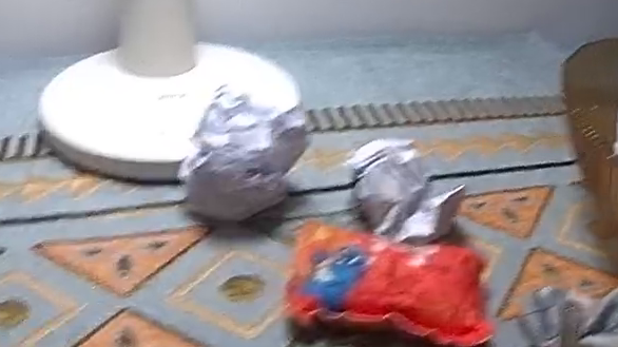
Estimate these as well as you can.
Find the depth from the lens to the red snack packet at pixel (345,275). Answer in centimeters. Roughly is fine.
approx. 25 centimeters
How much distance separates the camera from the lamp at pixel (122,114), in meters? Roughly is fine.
approx. 0.36 meters
